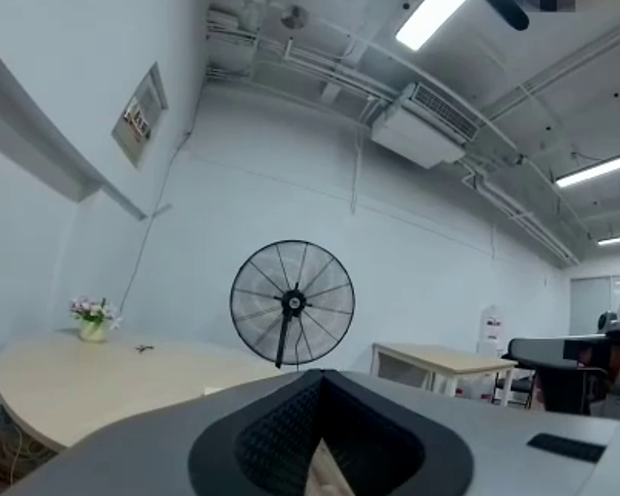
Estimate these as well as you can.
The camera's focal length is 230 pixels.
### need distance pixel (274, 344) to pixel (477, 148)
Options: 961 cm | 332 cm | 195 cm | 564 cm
332 cm

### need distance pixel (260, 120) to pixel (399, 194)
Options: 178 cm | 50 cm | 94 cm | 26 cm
178 cm

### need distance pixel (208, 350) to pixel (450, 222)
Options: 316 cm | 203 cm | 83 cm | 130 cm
316 cm

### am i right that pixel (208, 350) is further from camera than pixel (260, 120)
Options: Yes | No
No

